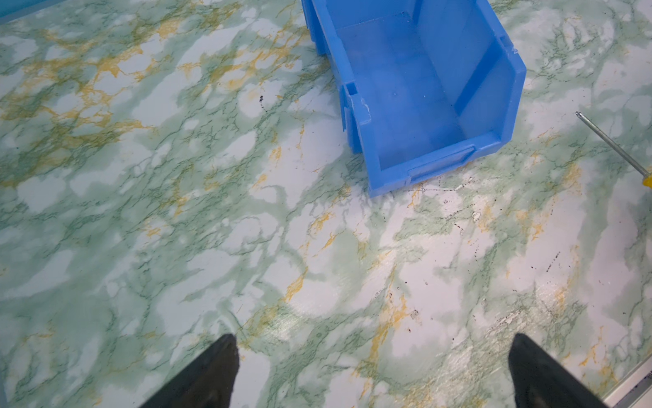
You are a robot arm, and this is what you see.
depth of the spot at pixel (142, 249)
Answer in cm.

approx. 33.1 cm

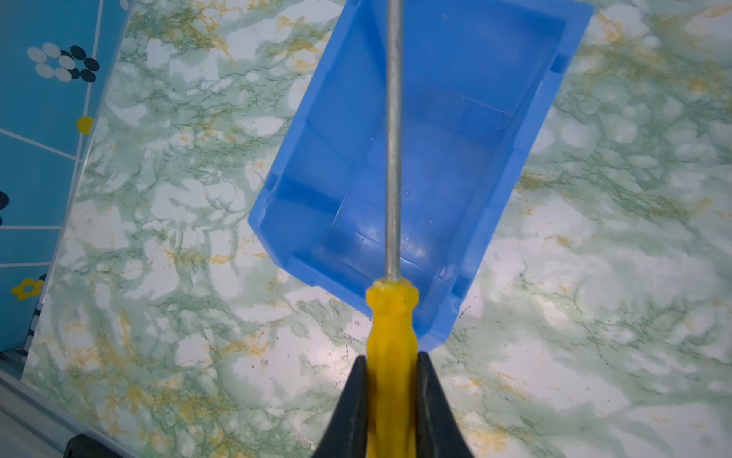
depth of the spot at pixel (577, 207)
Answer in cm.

approx. 24.3 cm

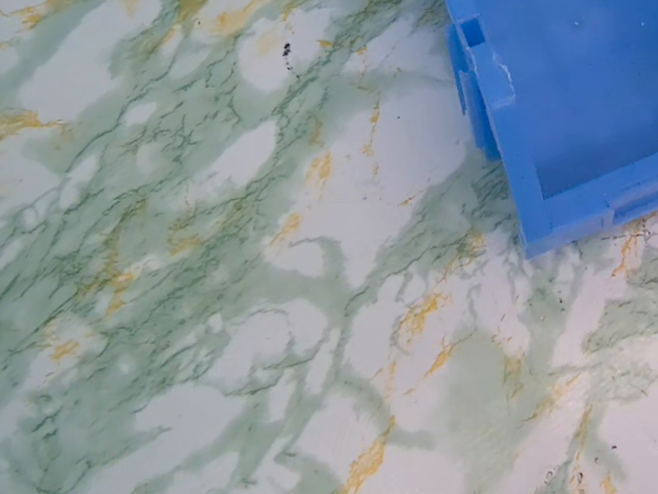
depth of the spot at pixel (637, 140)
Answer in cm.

approx. 32.3 cm

